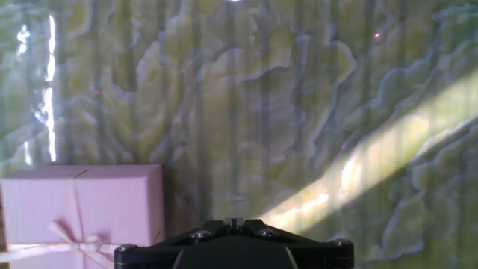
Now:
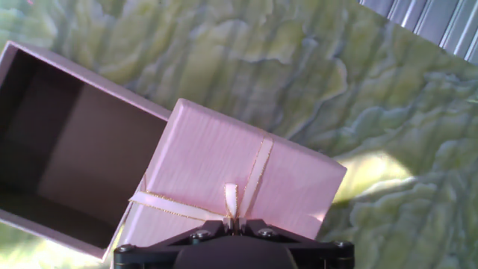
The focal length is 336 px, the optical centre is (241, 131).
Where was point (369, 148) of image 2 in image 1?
[404, 110]
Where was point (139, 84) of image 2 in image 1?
[173, 136]
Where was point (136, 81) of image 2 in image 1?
[169, 134]
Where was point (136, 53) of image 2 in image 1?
[160, 112]
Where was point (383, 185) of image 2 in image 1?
[435, 140]
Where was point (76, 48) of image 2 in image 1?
[114, 127]
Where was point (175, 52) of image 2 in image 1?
[190, 98]
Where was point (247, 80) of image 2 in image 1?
[260, 95]
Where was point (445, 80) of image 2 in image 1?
[459, 12]
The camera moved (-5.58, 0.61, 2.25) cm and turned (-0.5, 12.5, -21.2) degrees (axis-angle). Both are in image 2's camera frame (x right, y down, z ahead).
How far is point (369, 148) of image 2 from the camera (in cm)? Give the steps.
Match in image 1: (404, 110)
Lens distortion: small
With the camera's turn undone = (404, 110) rotated by (0.5, -12.5, 21.2) degrees = (320, 152)
Parallax in x = 320 - 369 = -49 px
Pixels from centre = 320 - 241 = 79 px
Depth = (focal length * move right - pixels from centre * move ahead) / parallax = (336 * (-5.58) - 79 * 2.25) / (-49) = (-1874.88 - 177.75) / (-49) = -2052.63 / (-49) = 41.9 cm
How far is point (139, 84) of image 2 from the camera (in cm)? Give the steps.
Match in image 1: (173, 136)
Lens distortion: small
With the camera's turn undone = (173, 136) rotated by (0.5, -12.5, 21.2) degrees = (97, 93)
Parallax in x = 97 - 139 = -42 px
Pixels from centre = 97 - 241 = -144 px
Depth = (focal length * move right - pixels from centre * move ahead) / parallax = (336 * (-5.58) - (-144) * 2.25) / (-42) = (-1874.88 - (-324)) / (-42) = -1550.88 / (-42) = 36.9 cm
